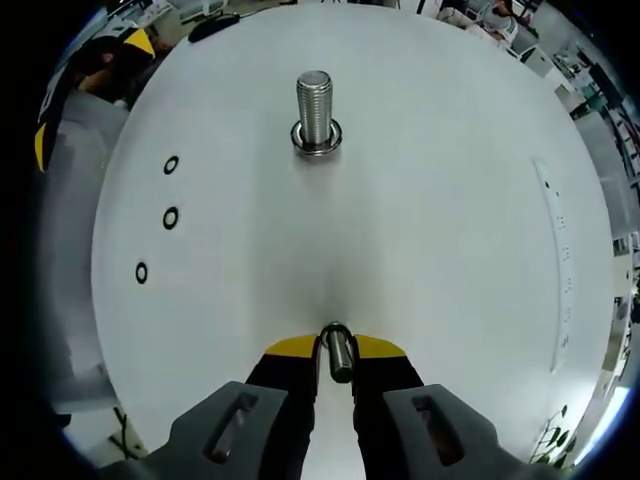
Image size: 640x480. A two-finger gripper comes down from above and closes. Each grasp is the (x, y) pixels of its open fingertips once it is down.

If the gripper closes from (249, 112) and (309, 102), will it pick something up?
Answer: No

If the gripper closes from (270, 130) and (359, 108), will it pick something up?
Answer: Yes

